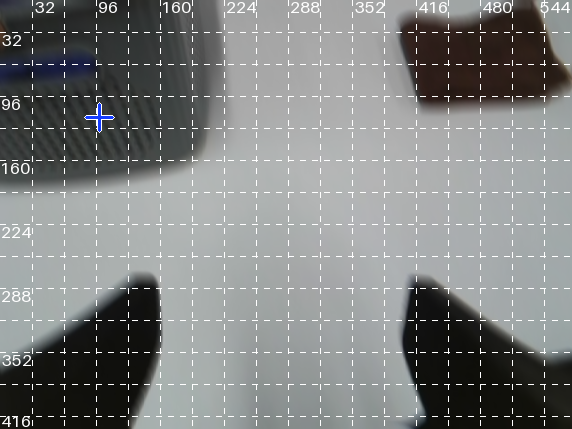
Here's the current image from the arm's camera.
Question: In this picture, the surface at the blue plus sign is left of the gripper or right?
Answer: left

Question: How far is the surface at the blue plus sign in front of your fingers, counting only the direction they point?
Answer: approximately 0.290 m

